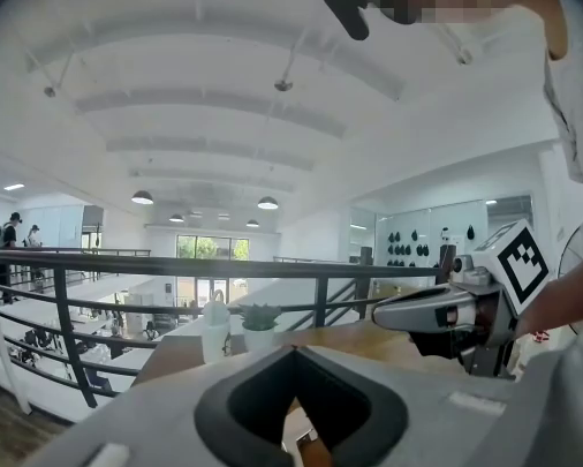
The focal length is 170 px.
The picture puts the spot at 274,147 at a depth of 3.9m.
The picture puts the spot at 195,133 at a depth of 3.3m.
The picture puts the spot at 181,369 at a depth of 0.3m.
